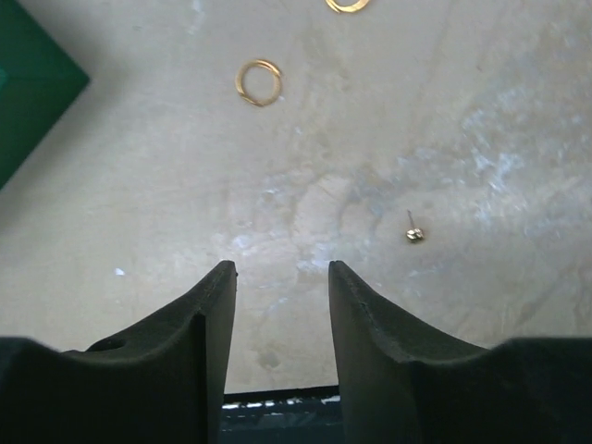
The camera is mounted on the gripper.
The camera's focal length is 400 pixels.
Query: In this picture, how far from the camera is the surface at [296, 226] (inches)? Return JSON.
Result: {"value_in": 8.8}
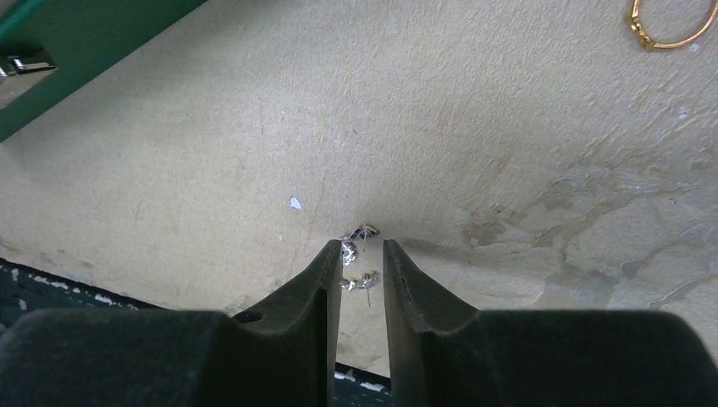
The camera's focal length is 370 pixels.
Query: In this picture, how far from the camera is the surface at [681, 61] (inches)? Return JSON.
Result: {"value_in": 4.1}
